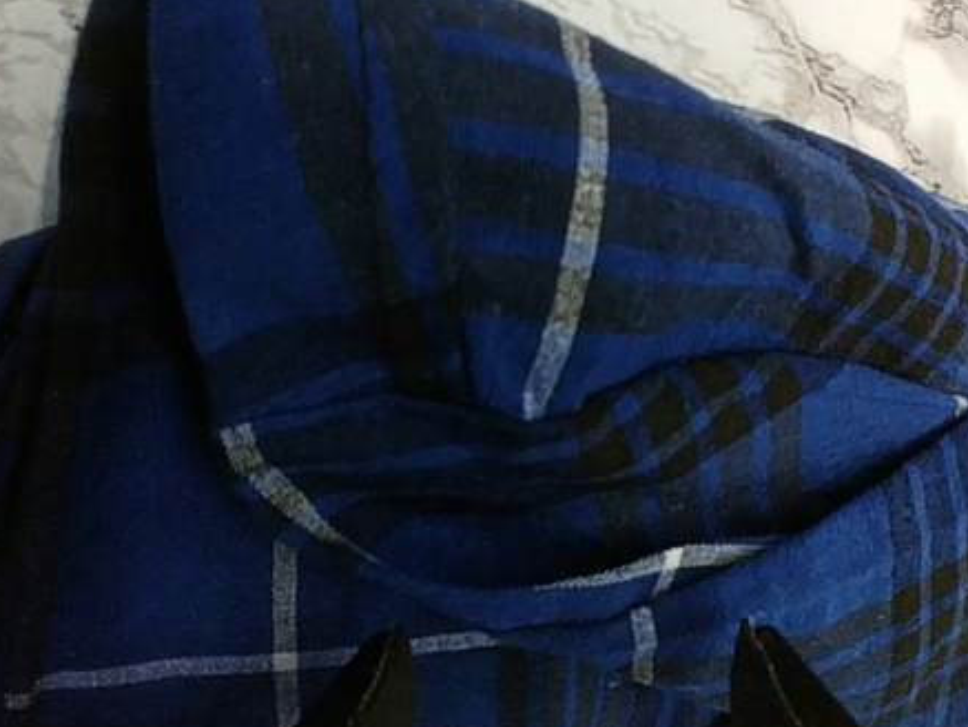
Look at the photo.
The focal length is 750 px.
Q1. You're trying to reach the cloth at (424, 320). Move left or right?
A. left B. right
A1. A

